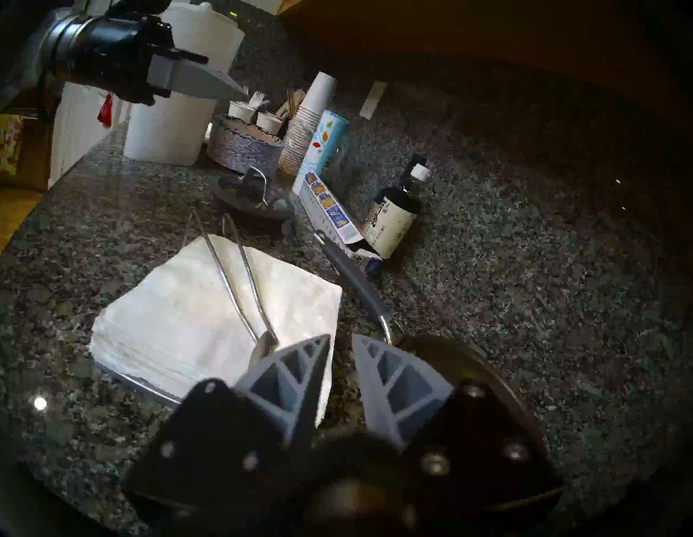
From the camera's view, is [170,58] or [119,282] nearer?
[170,58]

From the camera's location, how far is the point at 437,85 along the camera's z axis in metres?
0.540

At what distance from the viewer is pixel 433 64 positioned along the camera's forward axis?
1.816ft

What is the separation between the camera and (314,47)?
93.8 centimetres

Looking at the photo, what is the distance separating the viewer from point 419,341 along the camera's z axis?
321 millimetres

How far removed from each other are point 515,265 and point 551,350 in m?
0.133

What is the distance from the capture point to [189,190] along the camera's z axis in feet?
1.434

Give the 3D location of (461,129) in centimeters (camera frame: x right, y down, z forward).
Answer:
(23.5, -26.8, 48.4)

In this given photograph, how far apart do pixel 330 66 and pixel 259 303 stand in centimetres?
115.3

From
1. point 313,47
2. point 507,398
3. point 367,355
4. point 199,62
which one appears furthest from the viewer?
point 313,47

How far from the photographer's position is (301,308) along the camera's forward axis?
0.832ft

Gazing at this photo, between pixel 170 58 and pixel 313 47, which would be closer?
pixel 170 58

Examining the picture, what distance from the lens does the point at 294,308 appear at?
9.77 inches

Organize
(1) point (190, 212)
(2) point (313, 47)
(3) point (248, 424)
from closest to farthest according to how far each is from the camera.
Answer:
(3) point (248, 424)
(1) point (190, 212)
(2) point (313, 47)

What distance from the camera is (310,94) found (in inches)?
27.36

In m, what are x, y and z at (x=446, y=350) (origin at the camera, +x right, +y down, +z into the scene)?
(0.137, 0.111, 0.336)

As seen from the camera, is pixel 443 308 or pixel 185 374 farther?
pixel 443 308

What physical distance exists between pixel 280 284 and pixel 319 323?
0.191ft

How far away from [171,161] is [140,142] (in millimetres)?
70

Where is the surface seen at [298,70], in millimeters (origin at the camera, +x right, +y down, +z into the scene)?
(-177, -790, 974)

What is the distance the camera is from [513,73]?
0.395 m

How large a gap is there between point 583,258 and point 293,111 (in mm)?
1002

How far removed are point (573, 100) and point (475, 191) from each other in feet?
0.704
